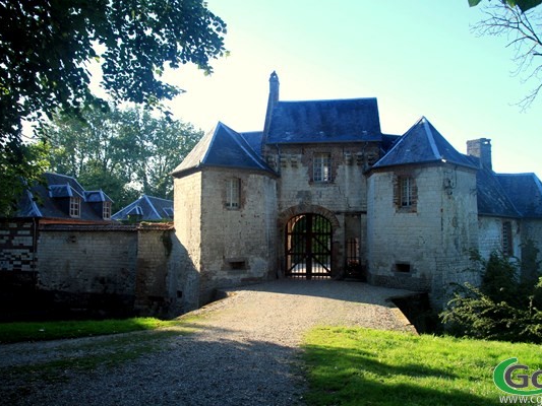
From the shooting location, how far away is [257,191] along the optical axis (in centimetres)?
1563

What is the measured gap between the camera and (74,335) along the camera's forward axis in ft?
28.0

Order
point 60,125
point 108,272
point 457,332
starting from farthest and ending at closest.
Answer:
point 60,125 > point 108,272 > point 457,332

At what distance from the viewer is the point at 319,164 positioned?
683 inches

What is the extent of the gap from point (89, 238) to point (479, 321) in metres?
14.2

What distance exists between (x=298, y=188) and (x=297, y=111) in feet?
12.2

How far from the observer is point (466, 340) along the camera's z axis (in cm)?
844

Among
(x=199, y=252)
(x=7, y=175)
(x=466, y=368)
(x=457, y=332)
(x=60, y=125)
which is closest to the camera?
(x=466, y=368)

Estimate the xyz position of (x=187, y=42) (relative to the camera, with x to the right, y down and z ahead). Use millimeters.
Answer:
(-1449, -2799, 7256)

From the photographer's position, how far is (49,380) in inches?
209

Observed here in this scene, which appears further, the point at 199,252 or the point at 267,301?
the point at 199,252

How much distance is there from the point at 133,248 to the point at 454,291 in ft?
38.4

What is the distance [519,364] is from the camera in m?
6.01

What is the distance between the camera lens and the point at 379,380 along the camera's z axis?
5154 mm

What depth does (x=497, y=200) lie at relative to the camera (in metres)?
19.9

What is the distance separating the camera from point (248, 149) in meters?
16.8

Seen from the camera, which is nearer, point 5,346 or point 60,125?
point 5,346

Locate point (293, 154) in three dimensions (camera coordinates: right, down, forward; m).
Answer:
(0.92, -1.99, 17.21)

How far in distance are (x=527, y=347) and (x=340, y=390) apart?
4.48 meters

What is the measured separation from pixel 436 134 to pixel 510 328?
7483mm

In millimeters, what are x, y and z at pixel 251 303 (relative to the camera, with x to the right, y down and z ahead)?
(-529, 2763, 11420)

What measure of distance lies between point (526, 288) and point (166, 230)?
11.9 metres
